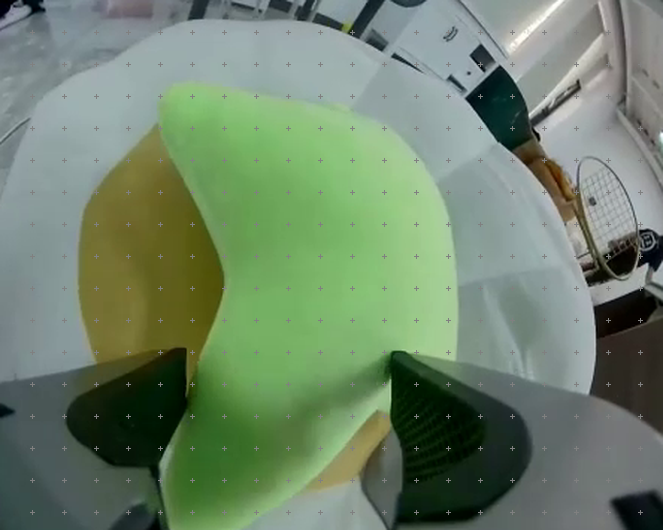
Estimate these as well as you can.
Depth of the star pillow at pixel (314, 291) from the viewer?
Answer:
Approximately 94 mm.
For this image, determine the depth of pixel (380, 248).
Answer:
Approximately 108 mm.
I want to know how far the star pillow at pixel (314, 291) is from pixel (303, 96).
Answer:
Approximately 301 mm.
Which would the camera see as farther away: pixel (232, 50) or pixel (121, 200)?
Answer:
Pixel (232, 50).
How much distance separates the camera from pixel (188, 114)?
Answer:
Approximately 94 mm.
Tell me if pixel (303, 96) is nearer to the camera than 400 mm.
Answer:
Yes.
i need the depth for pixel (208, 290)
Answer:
Approximately 143 mm.
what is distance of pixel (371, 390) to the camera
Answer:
Approximately 94 mm.
